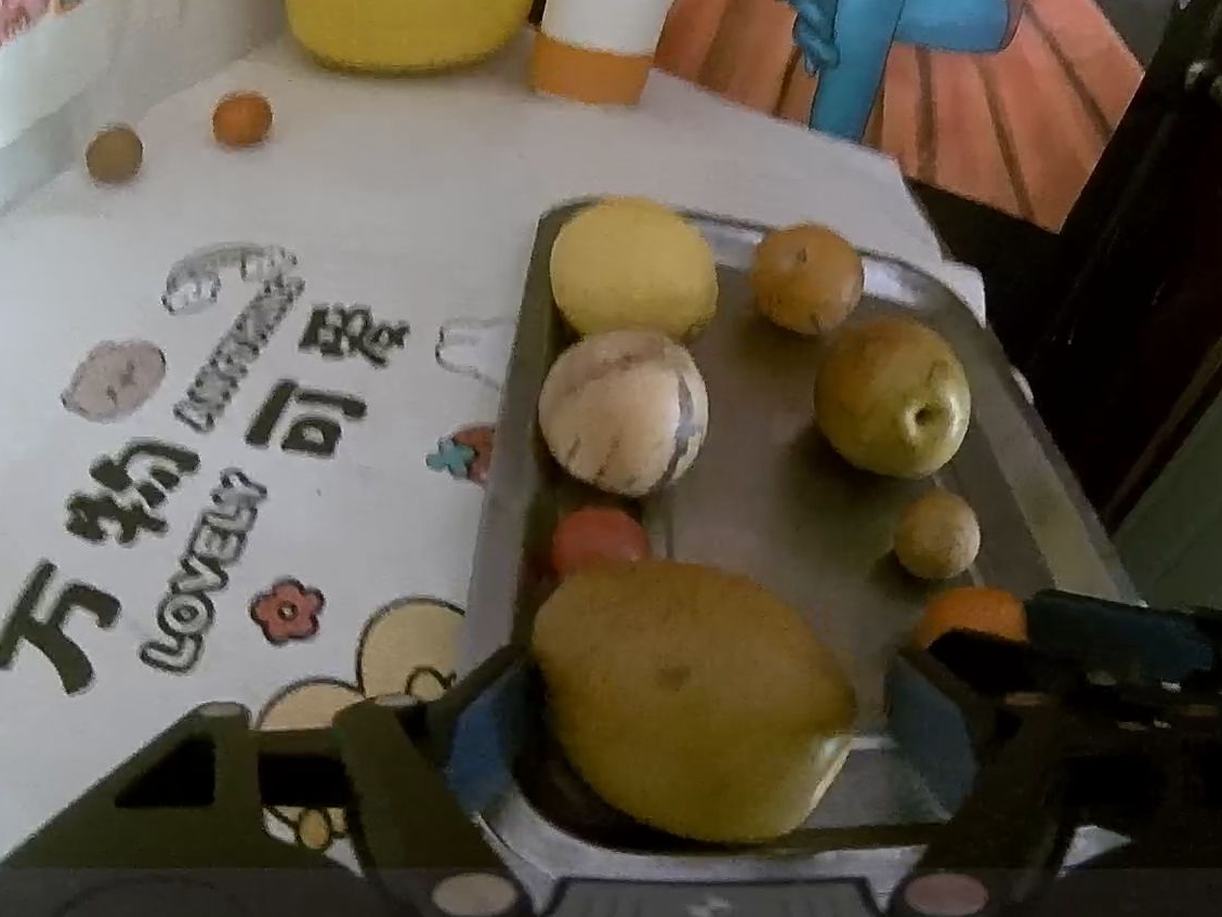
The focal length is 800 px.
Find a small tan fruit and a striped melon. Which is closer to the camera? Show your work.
Small tan fruit: at (937, 535), depth ≈ 23.2 cm
Striped melon: at (623, 408), depth ≈ 21.1 cm
Depths: 21.1 < 23.2
Answer: striped melon
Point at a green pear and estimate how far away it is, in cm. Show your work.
Pixel: (894, 408)
Edge pixels: (884, 476), (900, 317)
Size in pixels = √((900 - 884)² + (476 - 317)²) = 160 px
Actual size ≈ 5.2 cm
Distance from the camera = focal length · actual size / size in pixels = 800 · 5.2 / 160 = 26.0 cm
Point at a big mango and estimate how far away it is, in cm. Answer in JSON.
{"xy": [694, 697], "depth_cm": 12.8}
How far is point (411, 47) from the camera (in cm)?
41.6
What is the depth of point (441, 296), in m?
0.285
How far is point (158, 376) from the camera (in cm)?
21.0
